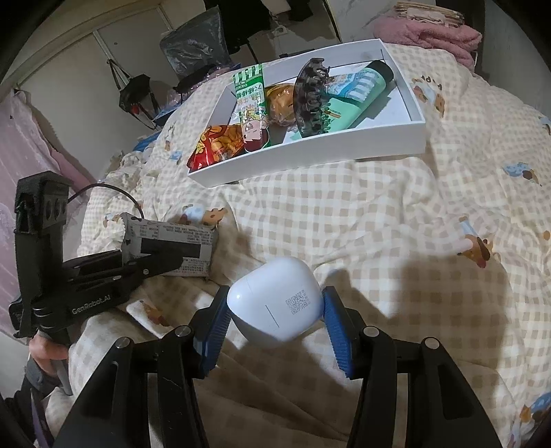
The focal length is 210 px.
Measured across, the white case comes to 4.7 cm.
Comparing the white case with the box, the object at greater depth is the box.
